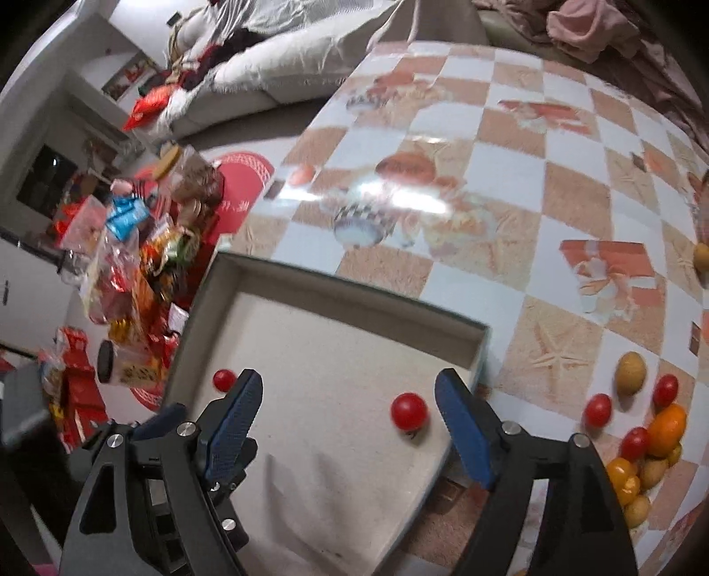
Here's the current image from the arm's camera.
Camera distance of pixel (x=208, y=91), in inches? 40.1 inches
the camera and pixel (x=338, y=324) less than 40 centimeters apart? yep
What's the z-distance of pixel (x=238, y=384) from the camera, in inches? 3.8 inches
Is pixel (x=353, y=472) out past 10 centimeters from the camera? yep
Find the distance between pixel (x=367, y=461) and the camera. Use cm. 15.0 centimeters
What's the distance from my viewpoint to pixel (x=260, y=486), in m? 0.166 meters
